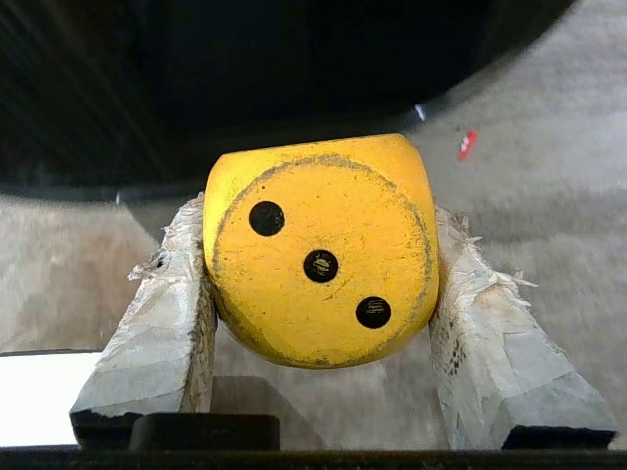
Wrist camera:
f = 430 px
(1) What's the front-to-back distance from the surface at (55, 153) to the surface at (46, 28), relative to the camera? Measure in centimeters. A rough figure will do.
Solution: 5 cm
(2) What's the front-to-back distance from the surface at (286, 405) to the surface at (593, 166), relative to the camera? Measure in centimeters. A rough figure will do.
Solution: 13 cm
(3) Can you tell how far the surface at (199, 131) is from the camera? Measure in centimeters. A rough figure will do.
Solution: 31 cm
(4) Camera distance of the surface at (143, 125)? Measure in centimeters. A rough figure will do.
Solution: 31 cm
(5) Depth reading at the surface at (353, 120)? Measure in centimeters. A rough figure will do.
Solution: 31 cm
